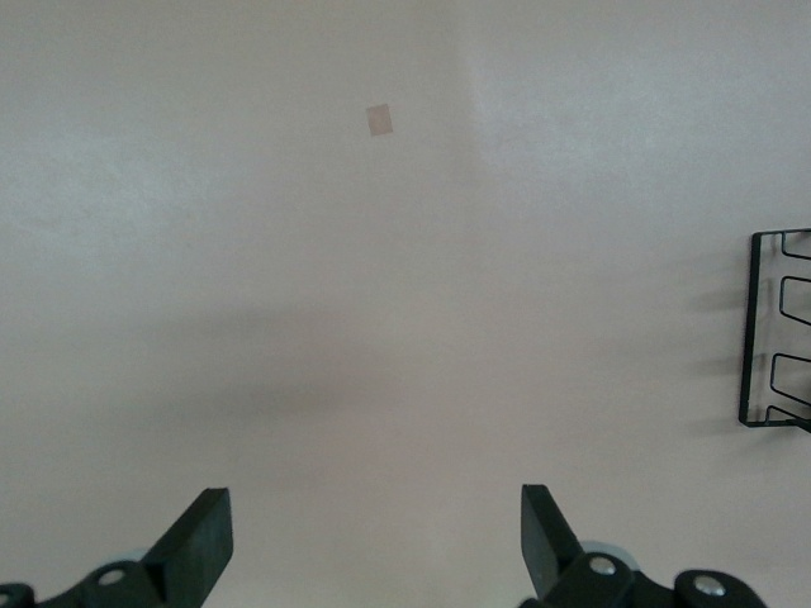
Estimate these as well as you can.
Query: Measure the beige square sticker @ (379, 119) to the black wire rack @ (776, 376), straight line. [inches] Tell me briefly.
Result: They're about 21.2 in apart.
